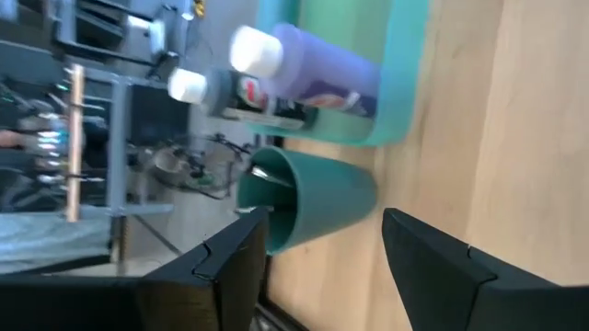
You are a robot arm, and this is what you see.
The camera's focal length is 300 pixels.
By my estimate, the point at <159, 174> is 1.78 metres from the camera.
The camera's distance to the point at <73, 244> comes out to 4.09 metres.
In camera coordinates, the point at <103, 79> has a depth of 2.40 metres.
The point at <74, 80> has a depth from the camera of 2.28 metres.
